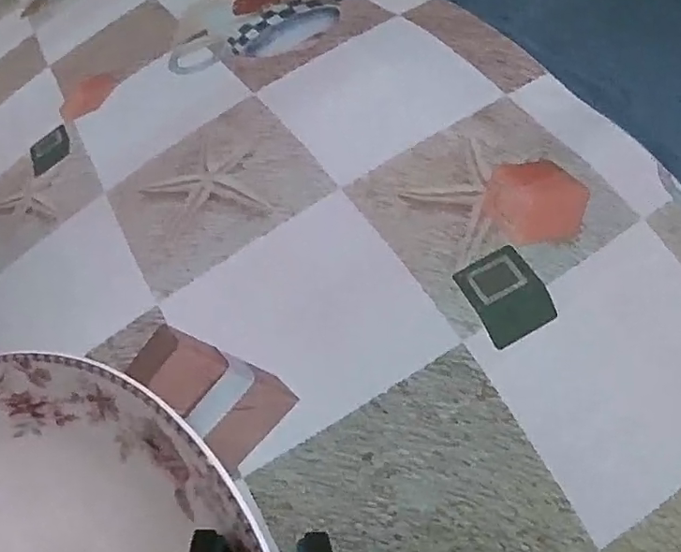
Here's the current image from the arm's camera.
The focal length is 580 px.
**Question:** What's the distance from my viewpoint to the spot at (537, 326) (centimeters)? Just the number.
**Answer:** 14.4

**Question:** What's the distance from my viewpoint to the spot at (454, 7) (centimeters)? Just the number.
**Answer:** 21.5

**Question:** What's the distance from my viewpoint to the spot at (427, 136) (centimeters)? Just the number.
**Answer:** 18.2

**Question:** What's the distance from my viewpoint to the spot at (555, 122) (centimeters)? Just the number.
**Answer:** 17.5

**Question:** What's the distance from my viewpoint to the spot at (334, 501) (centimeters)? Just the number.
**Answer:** 13.2

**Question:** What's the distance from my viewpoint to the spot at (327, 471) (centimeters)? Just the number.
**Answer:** 13.6

